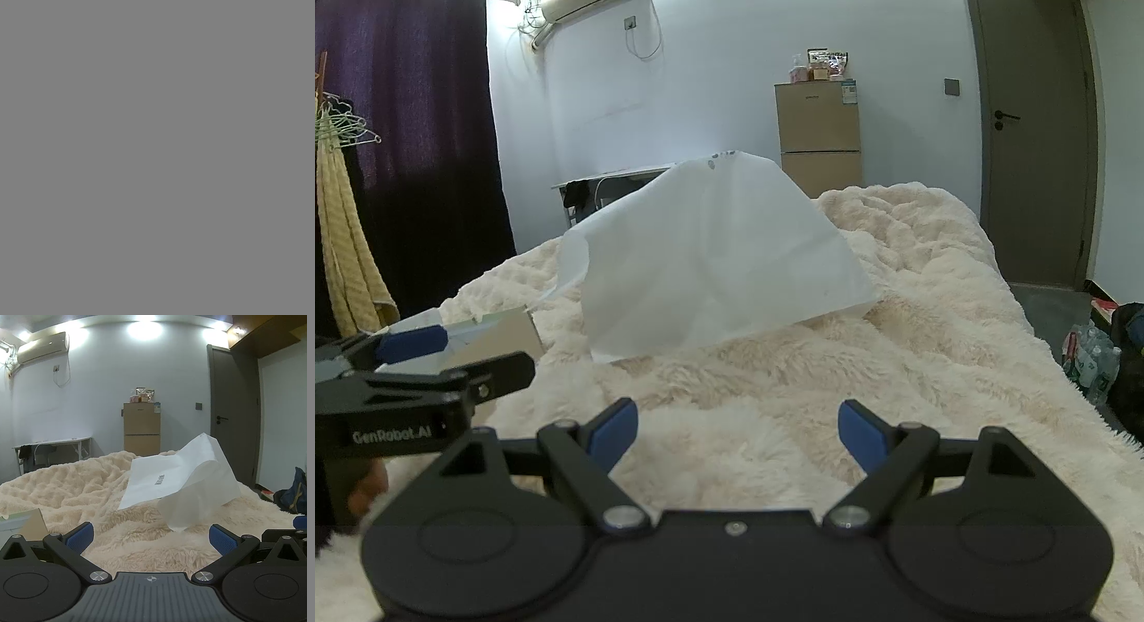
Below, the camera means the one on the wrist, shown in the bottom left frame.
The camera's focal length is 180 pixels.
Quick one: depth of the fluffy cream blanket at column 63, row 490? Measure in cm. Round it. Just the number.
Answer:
81
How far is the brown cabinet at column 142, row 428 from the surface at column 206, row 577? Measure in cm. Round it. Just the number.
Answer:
192
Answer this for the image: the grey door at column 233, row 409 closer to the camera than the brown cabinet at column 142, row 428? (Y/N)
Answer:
N
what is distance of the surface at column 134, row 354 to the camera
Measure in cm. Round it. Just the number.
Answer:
216
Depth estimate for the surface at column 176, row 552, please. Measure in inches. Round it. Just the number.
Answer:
7
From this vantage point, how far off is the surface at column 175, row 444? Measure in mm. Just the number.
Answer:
2411
